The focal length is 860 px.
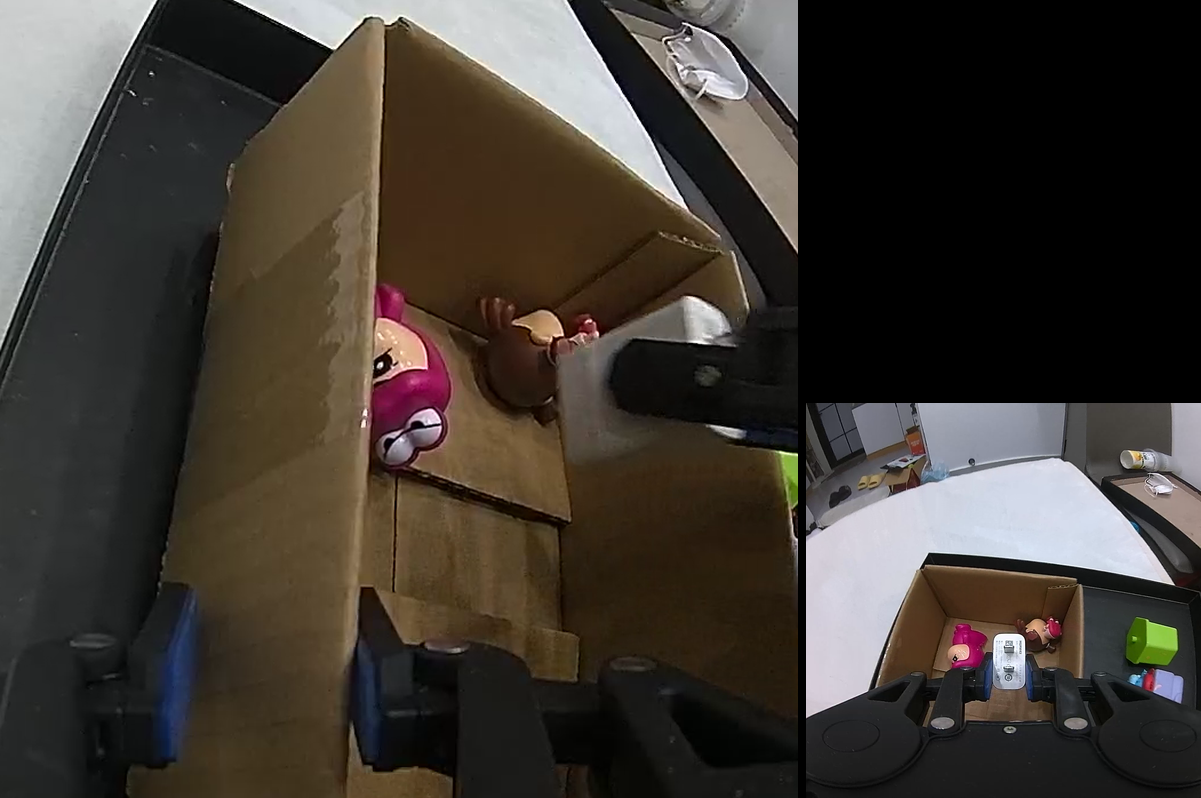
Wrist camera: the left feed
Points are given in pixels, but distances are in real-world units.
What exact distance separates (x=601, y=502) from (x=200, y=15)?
215 mm

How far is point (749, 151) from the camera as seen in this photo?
73.0 centimetres

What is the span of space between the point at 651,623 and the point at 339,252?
14.1cm

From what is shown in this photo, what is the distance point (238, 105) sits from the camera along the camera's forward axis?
0.297 m

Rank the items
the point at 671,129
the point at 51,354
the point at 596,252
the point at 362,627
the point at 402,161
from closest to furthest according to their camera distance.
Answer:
the point at 362,627, the point at 51,354, the point at 402,161, the point at 596,252, the point at 671,129

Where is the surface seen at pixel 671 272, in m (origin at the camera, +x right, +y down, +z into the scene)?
(0.094, -0.043, 0.281)

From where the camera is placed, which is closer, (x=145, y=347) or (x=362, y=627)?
(x=362, y=627)

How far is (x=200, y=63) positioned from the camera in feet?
0.957

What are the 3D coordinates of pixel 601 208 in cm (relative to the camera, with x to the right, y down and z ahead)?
(6.6, -6.0, 26.2)

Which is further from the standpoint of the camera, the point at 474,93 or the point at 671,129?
the point at 671,129

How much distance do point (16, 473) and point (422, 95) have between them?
0.482 ft

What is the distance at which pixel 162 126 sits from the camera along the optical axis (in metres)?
0.271

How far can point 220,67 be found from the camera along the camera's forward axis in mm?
294

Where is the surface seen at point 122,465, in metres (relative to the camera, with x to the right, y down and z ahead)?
(-0.071, 0.017, 0.211)

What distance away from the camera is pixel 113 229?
241 mm

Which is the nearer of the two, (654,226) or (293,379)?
(293,379)

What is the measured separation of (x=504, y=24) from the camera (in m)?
0.465

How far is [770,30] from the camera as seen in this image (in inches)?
34.52

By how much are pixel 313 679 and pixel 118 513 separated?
108 mm

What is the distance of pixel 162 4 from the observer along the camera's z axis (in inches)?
10.36

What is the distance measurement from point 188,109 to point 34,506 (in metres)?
0.158

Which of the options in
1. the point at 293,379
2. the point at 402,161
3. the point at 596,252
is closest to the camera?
the point at 293,379

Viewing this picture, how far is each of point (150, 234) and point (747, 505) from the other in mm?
189
